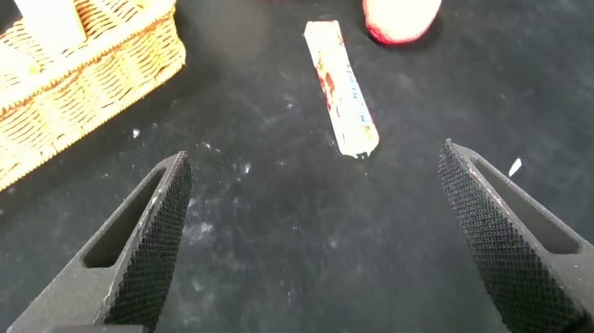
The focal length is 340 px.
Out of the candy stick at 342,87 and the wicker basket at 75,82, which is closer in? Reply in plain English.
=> Of the wicker basket at 75,82 and the candy stick at 342,87, the one nearer the lens is the wicker basket.
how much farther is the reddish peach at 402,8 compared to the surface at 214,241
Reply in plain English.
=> The reddish peach at 402,8 sits deeper in the scene than the surface at 214,241, by 5.2 cm.
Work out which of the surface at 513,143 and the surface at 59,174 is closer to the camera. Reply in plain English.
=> Between the surface at 513,143 and the surface at 59,174, the one that comes first in depth is the surface at 59,174.
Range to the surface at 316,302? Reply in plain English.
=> The surface at 316,302 appears at a camera distance of 23.2 cm.
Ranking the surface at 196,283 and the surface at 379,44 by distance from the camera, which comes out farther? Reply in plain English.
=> Comparing the surface at 379,44 and the surface at 196,283, the more distant object is the surface at 379,44.
